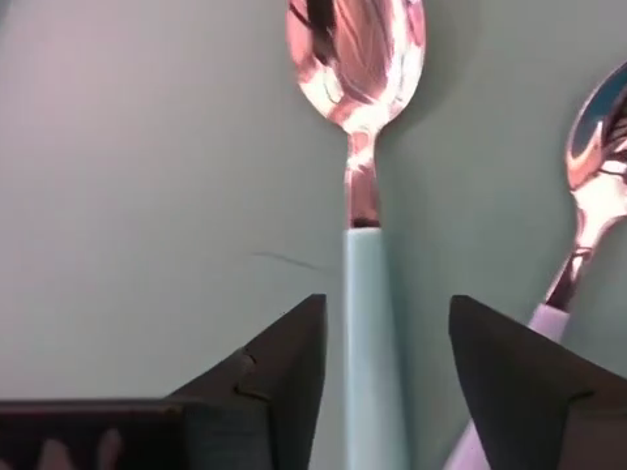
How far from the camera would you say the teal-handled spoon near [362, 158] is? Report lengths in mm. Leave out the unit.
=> 123
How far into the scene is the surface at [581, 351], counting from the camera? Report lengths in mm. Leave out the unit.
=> 116
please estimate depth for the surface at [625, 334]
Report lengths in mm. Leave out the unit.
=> 112
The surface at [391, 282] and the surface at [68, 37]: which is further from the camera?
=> surface at [68, 37]
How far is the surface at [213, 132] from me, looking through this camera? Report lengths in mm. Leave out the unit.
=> 147
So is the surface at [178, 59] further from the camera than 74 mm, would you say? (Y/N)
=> Y
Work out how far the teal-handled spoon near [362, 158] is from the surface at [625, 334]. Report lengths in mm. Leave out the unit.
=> 90
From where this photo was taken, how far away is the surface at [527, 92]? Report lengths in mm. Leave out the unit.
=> 112
